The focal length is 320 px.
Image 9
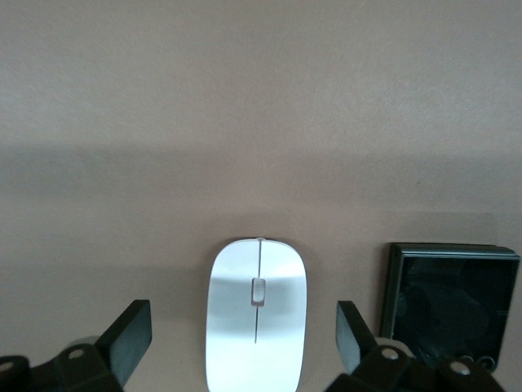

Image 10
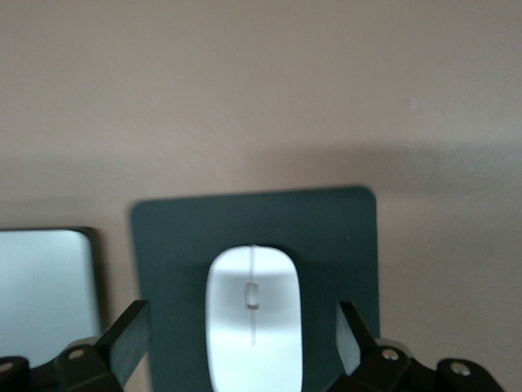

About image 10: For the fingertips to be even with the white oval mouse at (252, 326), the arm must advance 31 millimetres.
